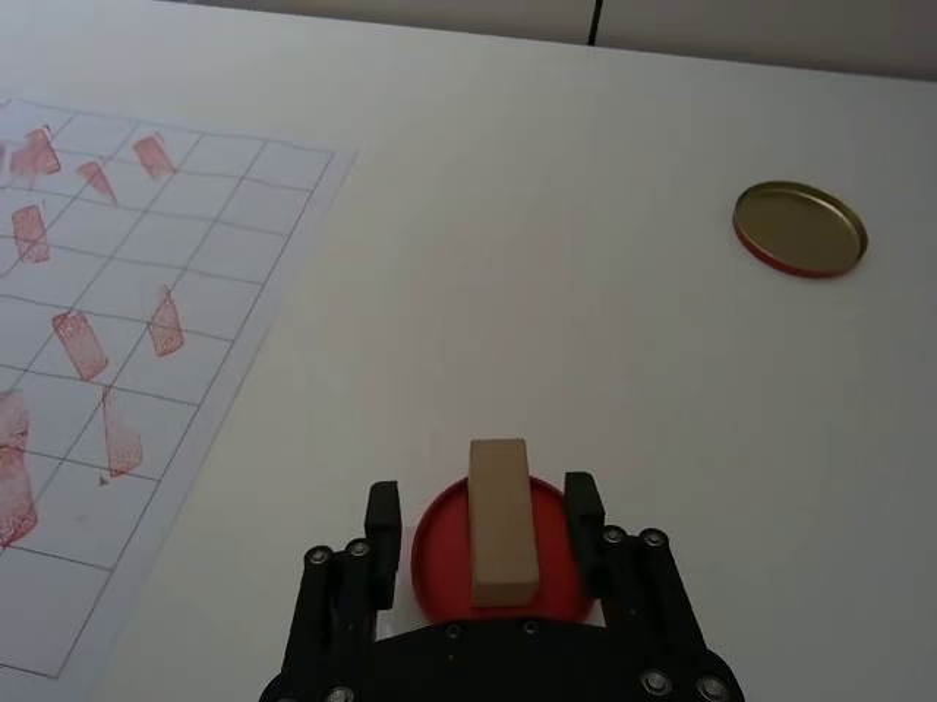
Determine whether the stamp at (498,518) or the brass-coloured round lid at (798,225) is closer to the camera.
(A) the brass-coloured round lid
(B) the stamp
(B)
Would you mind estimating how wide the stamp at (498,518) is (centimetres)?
1.9 cm
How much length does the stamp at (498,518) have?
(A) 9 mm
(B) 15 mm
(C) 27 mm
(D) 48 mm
(D)
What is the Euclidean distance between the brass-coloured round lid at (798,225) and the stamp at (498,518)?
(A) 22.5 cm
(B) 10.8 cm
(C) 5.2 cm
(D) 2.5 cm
(A)
